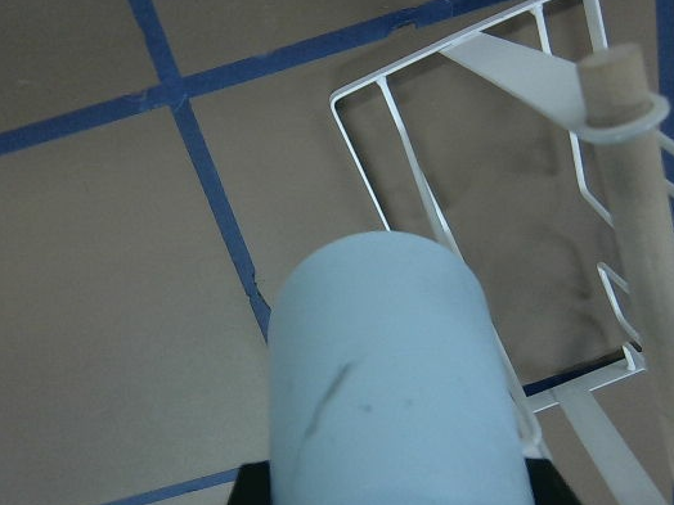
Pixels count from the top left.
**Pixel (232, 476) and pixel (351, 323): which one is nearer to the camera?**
Pixel (351, 323).

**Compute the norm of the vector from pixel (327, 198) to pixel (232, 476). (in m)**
0.20 meters.

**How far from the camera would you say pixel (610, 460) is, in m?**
0.32 meters.

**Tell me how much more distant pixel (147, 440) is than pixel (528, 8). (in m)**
0.10 meters.

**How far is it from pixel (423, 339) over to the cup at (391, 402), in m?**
0.02 meters.

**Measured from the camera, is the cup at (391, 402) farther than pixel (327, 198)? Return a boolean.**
False

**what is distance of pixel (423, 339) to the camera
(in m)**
0.15 meters.

